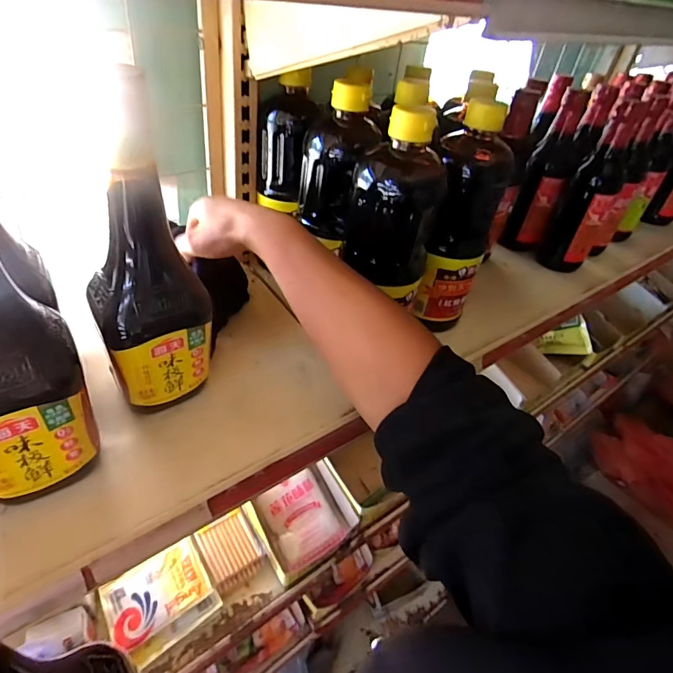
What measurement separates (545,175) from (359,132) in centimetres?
36.4

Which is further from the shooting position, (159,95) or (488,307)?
(488,307)

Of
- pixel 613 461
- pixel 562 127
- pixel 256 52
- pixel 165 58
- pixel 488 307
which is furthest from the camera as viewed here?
pixel 613 461

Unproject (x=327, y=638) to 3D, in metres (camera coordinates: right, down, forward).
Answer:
(-0.030, 0.780, 1.175)

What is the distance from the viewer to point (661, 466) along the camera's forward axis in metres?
1.31

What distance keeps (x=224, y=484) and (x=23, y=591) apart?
0.448 feet

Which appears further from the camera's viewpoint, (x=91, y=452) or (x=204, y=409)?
(x=204, y=409)

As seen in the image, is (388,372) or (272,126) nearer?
(388,372)

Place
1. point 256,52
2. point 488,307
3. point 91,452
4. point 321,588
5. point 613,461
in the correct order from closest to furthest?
point 91,452 < point 256,52 < point 488,307 < point 321,588 < point 613,461

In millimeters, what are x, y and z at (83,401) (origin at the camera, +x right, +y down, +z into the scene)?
(-174, 43, 281)

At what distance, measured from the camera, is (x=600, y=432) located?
1.39 m

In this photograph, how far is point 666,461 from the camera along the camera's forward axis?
1309 millimetres

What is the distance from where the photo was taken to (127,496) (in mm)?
320

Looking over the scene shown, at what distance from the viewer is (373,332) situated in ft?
1.04

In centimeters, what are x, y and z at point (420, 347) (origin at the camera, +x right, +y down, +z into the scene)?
(5.9, 0.6, 30.5)

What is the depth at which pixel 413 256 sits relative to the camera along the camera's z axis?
0.38 m

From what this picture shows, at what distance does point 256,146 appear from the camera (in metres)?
0.47

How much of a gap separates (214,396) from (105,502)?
4.89 inches

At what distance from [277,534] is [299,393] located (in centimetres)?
31.4

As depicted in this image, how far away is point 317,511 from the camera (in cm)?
65.1

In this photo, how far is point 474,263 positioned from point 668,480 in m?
1.24

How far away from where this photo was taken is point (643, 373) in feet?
5.65

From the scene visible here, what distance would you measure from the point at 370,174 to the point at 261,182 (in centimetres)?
19.0
